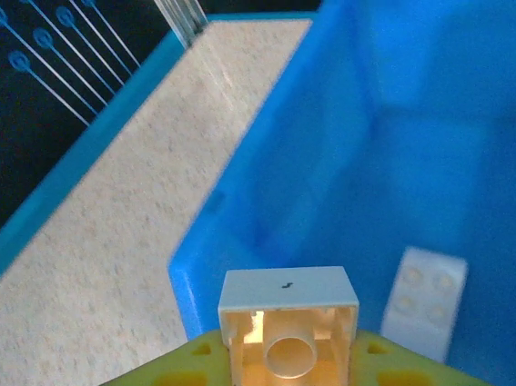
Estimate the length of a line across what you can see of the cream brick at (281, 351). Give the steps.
True span: about 2.7 cm
Edge pixels: (229, 351), (349, 351)
Span in pixels = 349 - 229 = 120 px
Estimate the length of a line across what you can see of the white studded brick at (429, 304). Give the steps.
True span: about 3.2 cm
Edge pixels: (390, 295), (456, 311)
Span in pixels = sqrt((456 - 390)^2 + (311 - 295)^2) = 68 px
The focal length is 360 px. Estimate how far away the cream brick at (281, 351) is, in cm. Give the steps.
Distance = focal length * true span / span in pixels = 360 * 2.7 / 120 = 8.1 cm
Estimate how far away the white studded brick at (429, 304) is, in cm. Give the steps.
Distance = focal length * true span / span in pixels = 360 * 3.2 / 68 = 16.9 cm
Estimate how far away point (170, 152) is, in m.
0.355
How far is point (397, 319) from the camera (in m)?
0.182
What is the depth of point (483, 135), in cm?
24.0
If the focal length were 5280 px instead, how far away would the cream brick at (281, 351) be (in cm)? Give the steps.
Distance = focal length * true span / span in pixels = 5280 * 2.7 / 120 = 118.8 cm
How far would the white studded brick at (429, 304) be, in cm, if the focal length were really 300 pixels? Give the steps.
Distance = focal length * true span / span in pixels = 300 * 3.2 / 68 = 14.1 cm
